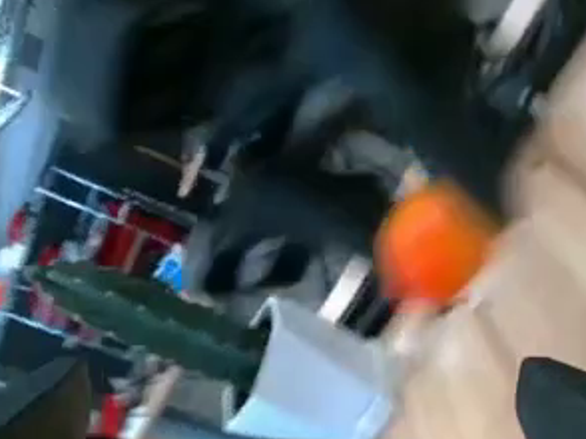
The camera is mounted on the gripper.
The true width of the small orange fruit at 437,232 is 3 centimeters.
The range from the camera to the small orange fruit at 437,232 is 17 centimeters.
